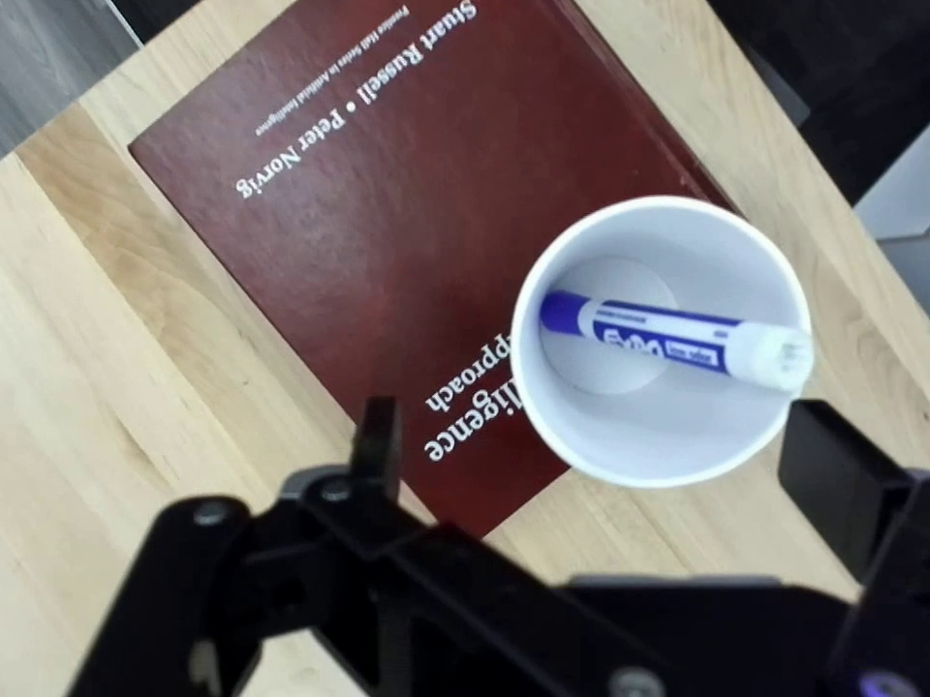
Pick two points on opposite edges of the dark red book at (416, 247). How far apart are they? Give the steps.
Real size ≈ 19.2 cm
Edges: (294, 350), (626, 73)
Size in pixels = √((626 − 294)² + (350 − 73)²) = 432 px
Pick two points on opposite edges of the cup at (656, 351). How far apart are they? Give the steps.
Real size ≈ 8.6 cm
Edges: (637, 486), (679, 196)
Size in pixels = √((679 − 637)² + (486 − 196)²) = 293 px
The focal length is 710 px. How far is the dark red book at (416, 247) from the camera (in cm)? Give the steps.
Distance = focal length × real size / size in pixels = 710 × 19.2 / 432 = 31.6 cm
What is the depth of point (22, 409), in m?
0.372
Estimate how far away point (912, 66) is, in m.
1.178
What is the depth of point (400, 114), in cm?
31.5
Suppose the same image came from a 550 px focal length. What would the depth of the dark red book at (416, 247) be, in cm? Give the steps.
Distance = focal length × real size / size in pixels = 550 × 19.2 / 432 = 24.4 cm
